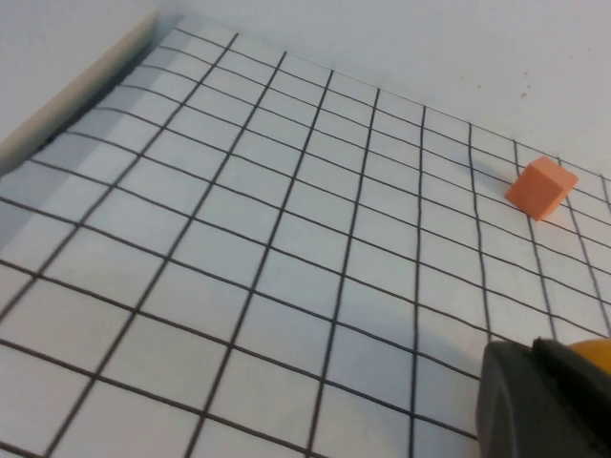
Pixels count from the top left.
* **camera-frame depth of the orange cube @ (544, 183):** 49.1 cm
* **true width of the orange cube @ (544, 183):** 3.9 cm
